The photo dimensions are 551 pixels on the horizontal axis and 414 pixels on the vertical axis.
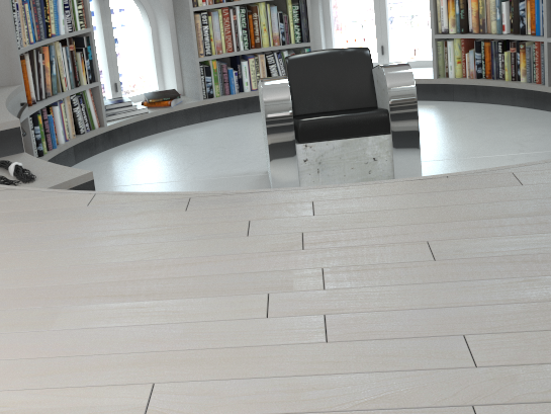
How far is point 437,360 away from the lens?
1.79m

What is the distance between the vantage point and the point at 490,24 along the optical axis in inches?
257

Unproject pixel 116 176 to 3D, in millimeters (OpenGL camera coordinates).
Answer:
(-1032, 195, -5772)

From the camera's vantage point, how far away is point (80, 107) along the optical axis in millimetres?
6233

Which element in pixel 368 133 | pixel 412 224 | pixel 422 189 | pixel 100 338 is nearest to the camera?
pixel 100 338

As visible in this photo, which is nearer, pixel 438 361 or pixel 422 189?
pixel 438 361

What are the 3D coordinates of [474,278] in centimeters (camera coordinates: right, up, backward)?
(45, -16, -213)

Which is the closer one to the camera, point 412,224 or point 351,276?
point 351,276

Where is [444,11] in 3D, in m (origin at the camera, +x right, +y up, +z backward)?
(1.25, 1.45, -6.71)

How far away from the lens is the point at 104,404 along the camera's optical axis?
5.65ft

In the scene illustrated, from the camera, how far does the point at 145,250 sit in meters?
2.48

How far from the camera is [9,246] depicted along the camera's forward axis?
2.61m

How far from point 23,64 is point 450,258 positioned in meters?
4.03

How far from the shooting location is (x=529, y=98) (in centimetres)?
645

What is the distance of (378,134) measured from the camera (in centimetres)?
492

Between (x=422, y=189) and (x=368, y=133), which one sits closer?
(x=422, y=189)

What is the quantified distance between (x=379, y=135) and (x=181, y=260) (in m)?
2.72

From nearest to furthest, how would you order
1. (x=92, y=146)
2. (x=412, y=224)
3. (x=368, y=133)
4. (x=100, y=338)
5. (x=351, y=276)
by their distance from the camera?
(x=100, y=338)
(x=351, y=276)
(x=412, y=224)
(x=368, y=133)
(x=92, y=146)

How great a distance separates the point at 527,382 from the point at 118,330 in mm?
864

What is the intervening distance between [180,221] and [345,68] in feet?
9.32

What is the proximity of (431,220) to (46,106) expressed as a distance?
4.01 metres

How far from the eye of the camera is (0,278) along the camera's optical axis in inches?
93.3

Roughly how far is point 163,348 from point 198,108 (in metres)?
5.20
